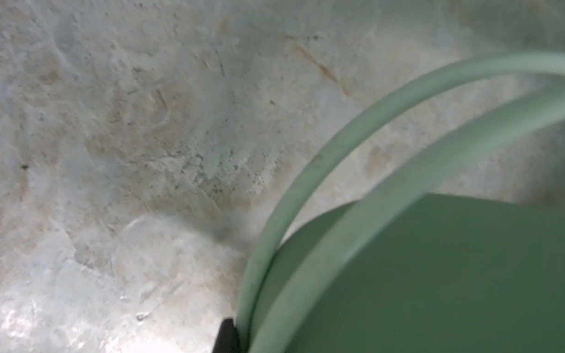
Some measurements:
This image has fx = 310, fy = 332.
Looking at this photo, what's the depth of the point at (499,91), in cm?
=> 14.3
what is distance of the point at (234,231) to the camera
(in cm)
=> 11.6
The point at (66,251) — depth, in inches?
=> 3.8
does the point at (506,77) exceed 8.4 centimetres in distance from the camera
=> Yes.
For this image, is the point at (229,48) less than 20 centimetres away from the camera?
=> Yes.
